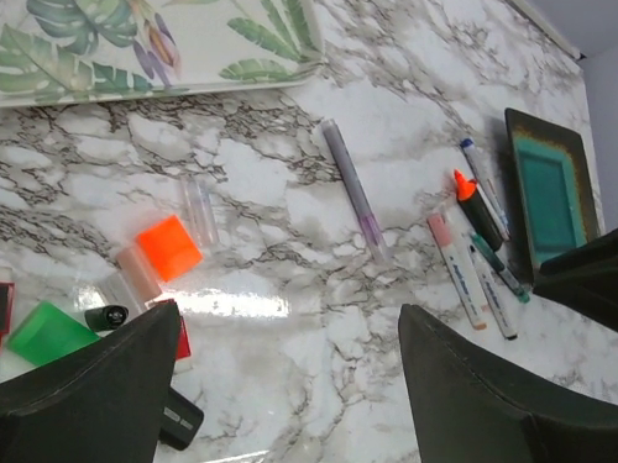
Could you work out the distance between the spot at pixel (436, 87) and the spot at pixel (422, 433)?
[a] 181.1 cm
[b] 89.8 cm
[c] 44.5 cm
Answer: c
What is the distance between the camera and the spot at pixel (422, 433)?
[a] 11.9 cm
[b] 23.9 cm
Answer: a
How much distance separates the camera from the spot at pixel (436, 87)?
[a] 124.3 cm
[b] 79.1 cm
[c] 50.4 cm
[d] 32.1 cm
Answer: c
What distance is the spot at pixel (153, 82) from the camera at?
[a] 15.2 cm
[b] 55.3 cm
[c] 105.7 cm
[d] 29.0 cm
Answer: d
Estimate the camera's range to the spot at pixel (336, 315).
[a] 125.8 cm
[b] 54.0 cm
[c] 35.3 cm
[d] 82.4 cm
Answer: c
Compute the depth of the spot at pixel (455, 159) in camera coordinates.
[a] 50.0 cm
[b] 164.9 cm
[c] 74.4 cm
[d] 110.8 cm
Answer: a
